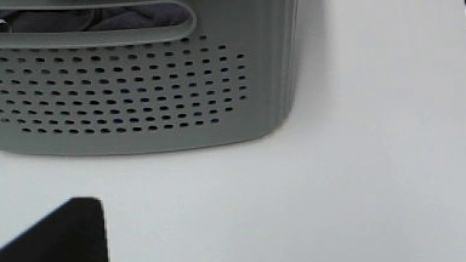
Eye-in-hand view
(1) How far do the fingertips need to slide left or right to match up with the grey perforated basket @ x=129, y=81?
A: left by 0.097 m
B: right by 0.097 m
Solution: A: left by 0.097 m
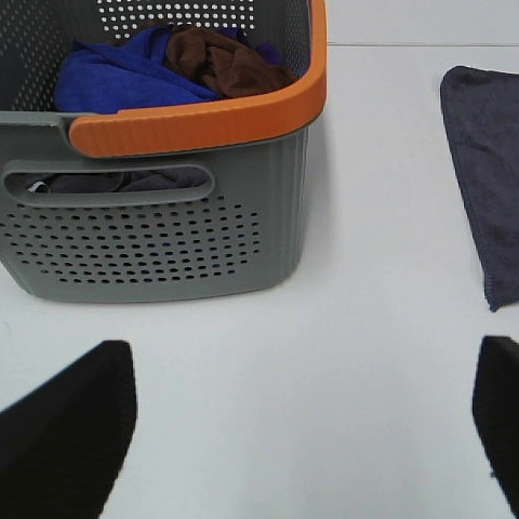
(2) How far do the fingertips need to slide left or right to match up with the grey perforated basket @ x=155, y=233?
A: left by 0.096 m
B: right by 0.096 m
Solution: A: left by 0.096 m
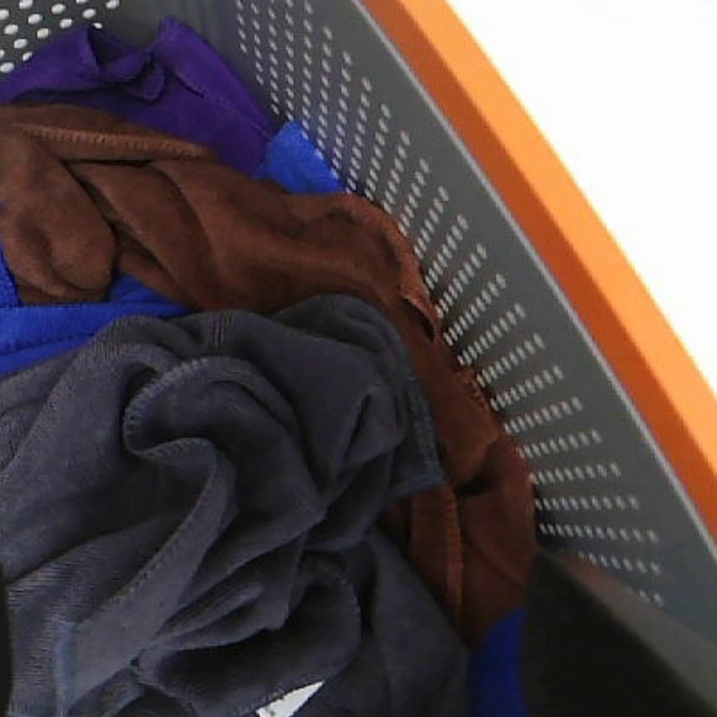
(3) How far do the fingertips need to slide left or right to match up with the grey perforated basket @ x=443, y=233?
A: left by 0.060 m
B: right by 0.060 m
Solution: B: right by 0.060 m
